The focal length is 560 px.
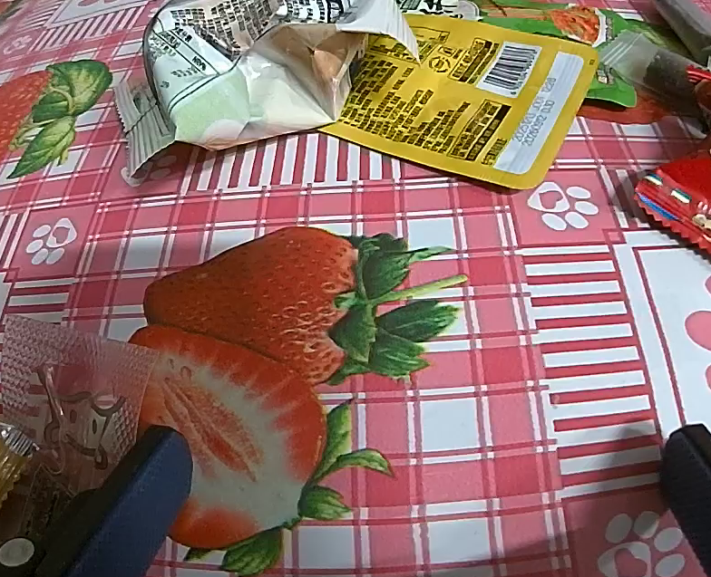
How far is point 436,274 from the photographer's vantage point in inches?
5.70

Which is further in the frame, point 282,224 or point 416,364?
point 282,224

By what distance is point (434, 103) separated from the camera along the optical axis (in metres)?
0.17

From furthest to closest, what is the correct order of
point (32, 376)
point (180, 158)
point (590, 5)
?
point (590, 5)
point (180, 158)
point (32, 376)

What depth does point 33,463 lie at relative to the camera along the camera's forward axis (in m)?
0.12

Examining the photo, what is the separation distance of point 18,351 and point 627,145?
19.7 centimetres

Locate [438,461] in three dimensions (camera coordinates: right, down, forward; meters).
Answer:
(0.018, 0.039, 0.120)

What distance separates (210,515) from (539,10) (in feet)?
0.69

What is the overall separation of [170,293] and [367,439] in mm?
67

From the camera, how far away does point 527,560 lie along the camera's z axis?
0.347ft

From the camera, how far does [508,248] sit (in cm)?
14.7

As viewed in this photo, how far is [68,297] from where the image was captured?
152mm

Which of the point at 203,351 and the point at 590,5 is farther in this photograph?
the point at 590,5

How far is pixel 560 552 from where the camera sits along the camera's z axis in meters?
0.11

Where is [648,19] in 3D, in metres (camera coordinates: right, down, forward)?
(0.130, -0.123, 0.206)

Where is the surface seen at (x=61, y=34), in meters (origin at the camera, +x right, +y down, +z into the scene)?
(-0.158, -0.129, 0.241)

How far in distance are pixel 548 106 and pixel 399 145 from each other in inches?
1.94

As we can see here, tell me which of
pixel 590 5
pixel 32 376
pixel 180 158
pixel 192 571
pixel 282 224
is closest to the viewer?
pixel 192 571

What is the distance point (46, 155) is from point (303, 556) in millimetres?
172

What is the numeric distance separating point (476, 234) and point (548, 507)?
0.07 m

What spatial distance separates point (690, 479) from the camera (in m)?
0.09

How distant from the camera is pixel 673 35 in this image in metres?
0.20
